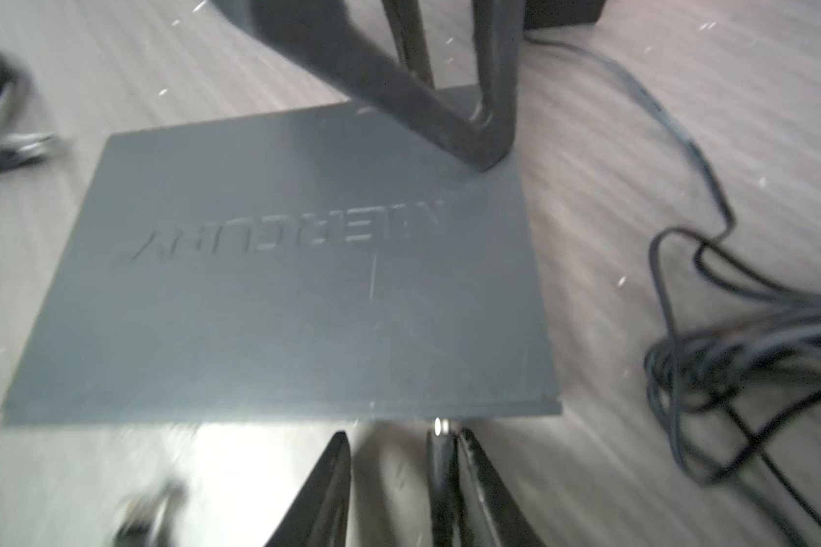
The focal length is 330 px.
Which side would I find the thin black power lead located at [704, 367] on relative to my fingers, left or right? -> right
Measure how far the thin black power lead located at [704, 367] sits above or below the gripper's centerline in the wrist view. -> 1.7 cm up
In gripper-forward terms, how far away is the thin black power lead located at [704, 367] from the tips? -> 1.0 cm
